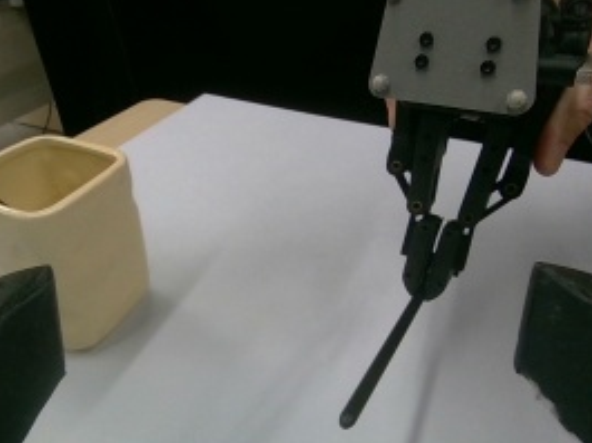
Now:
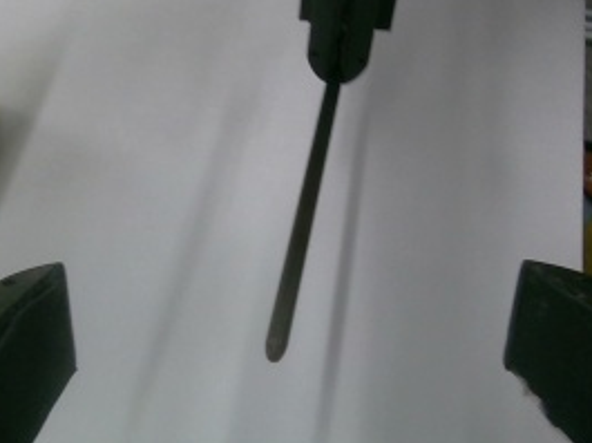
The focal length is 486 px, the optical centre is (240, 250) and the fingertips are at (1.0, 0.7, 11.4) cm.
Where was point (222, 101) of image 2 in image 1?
[327, 315]
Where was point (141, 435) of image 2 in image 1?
out of view
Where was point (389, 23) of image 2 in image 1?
[463, 266]
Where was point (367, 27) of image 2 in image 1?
[446, 264]
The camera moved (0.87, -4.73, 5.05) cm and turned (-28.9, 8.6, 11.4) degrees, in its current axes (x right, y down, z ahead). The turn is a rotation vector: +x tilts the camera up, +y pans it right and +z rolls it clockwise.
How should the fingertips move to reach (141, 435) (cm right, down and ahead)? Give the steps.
Same point in image 1: out of view, so can't triangulate
Estimated depth ~ 20.0 cm
Right of the camera = (x - centre x) * depth / focal length = (141 - 240) * 20.0 / 486 = -4.1 cm
Down from the camera = (y - centre y) * depth / focal length = (435 - 250) * 20.0 / 486 = 7.6 cm
From the fingertips = (right, down, depth) - fingertips = (-4.1, 7.6, 20.0) - (1.0, 0.7, 11.4) = (-5.1, 6.9, 8.6) cm
Between the fingers? no
